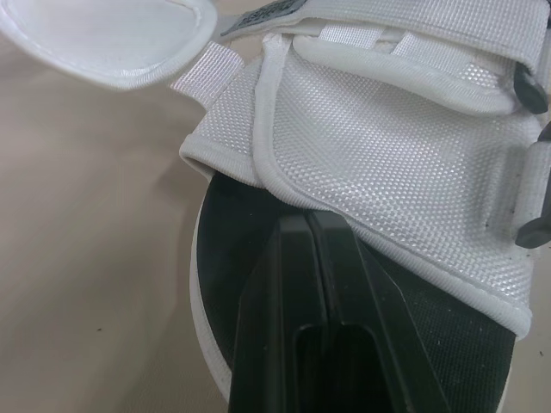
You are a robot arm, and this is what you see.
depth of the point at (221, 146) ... 0.101 meters
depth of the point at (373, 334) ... 0.054 meters
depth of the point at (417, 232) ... 0.085 meters
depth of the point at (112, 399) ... 0.075 meters
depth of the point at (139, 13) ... 0.123 meters
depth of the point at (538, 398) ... 0.081 meters
